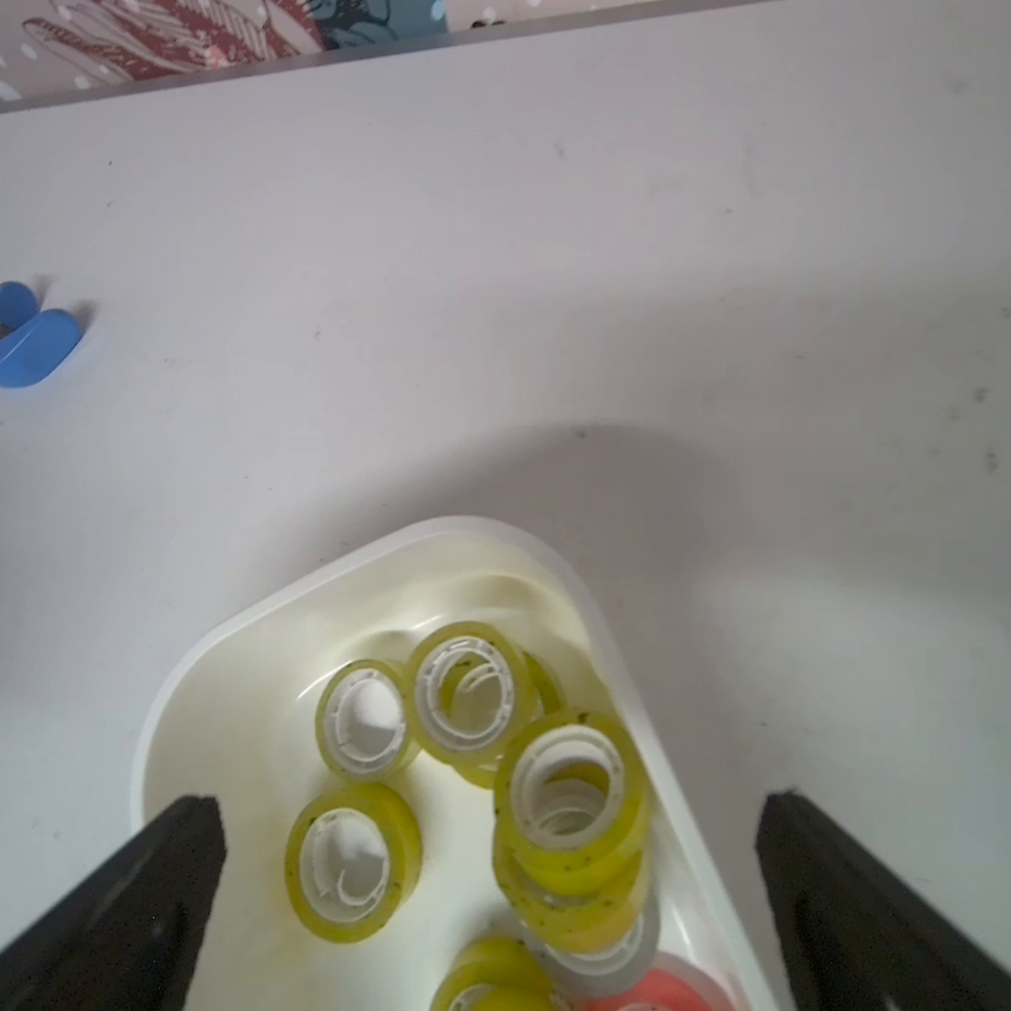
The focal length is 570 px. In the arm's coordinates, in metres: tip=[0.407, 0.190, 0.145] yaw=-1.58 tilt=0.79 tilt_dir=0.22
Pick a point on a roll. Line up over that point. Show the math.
Roll: pixel (569, 784)
Going straight down, the gripper lands at: (553, 758)
Offset right in the picture ≈ 0.004 m
Offset up in the picture ≈ -0.008 m
Picture right, in the arm's axes = (cos(yaw), sin(yaw)) = (cos(-1.58), sin(-1.58)) = (-0.009, -1.000)
Picture up, in the arm's axes = (-sin(yaw), cos(yaw)) = (1.000, -0.009)
Move = offset right × picture right + offset up × picture up = 0.004 × (-0.009, -1.000) + (-0.008) × (1.000, -0.009) = (-0.008, -0.004) m
Goal = tip + move = (0.407, 0.190) + (-0.008, -0.004) = (0.399, 0.186) m
Length of the move = √((-0.008)² + (-0.004)²) = 0.009 m
Already lined up (within 0.02 m)? 0.009 < 0.02, so yes
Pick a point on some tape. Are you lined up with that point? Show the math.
Tape: pixel (356, 833)
Going straight down, the gripper lands at: (553, 758)
Offset right in the picture ≈ -0.083 m
Offset up in the picture ≈ -0.032 m
Picture right, in the arm's axes = (cos(yaw), sin(yaw)) = (cos(-1.58), sin(-1.58)) = (-0.009, -1.000)
Picture up, in the arm's axes = (-sin(yaw), cos(yaw)) = (1.000, -0.009)
Move = offset right × picture right + offset up × picture up = -0.083 × (-0.009, -1.000) + (-0.032) × (1.000, -0.009) = (-0.031, 0.083) m
Goal = tip + move = (0.407, 0.190) + (-0.031, 0.083) = (0.376, 0.273) m
Length of the move = √((-0.031)² + 0.083²) = 0.089 m
Lined up (within 0.02 m)? 0.089 ≥ 0.02, so no
